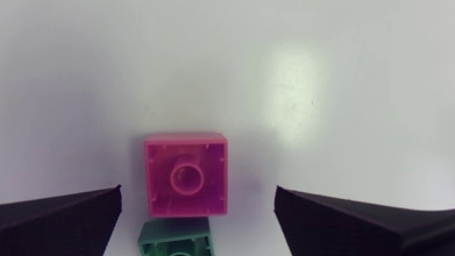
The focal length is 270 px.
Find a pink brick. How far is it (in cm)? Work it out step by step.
Position in the image: (184, 156)
Edge pixels: (185, 134), (185, 217)
Size in pixels = 217 - 134 = 83 px
True size ≈ 3.5 cm
Depth = focal length × true size / size in pixels = 270 × 3.5 / 83 = 11.4 cm
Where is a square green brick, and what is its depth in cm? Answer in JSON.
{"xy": [173, 240], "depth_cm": 10.7}
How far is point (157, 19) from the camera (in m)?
0.117
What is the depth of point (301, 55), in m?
0.121
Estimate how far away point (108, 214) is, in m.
0.094
